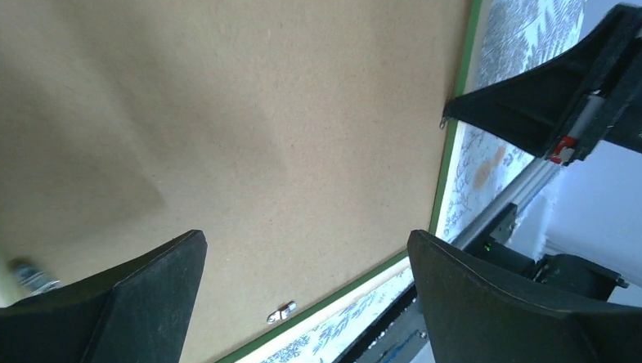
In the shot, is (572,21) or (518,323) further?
(572,21)

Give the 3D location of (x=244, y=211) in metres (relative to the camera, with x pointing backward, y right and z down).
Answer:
(-0.187, -0.041, 0.016)

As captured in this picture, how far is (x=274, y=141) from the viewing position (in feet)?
0.603

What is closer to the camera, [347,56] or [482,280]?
[482,280]

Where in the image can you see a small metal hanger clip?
[282, 312]

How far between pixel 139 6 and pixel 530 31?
0.394 m

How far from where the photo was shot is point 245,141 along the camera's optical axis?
0.172 metres

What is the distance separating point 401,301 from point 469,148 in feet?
0.607

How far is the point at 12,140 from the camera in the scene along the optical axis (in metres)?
0.109

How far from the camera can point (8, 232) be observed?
0.379ft

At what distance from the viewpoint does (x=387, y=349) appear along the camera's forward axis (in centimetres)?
41.6

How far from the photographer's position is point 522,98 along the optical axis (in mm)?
251

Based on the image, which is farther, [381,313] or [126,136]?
[381,313]

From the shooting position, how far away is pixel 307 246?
239 mm

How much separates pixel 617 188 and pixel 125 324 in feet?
2.555

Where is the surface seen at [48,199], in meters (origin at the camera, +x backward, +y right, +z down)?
(-0.120, -0.096, 0.006)

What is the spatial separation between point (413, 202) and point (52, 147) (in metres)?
0.274

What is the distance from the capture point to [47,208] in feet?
0.397
